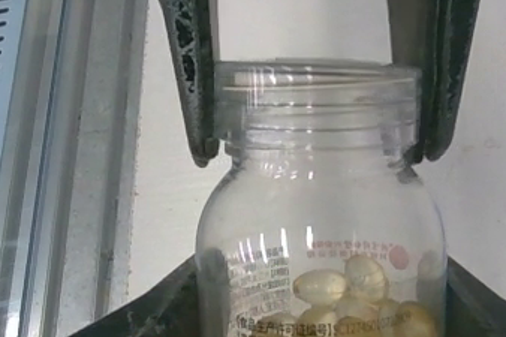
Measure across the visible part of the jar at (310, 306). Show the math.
Real size: about 4.7 cm
Edge pixels: (201, 306), (443, 306)
Apparent size = 443 - 201 = 242 px
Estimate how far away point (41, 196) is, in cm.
34.1
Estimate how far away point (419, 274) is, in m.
0.107
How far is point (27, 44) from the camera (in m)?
0.381
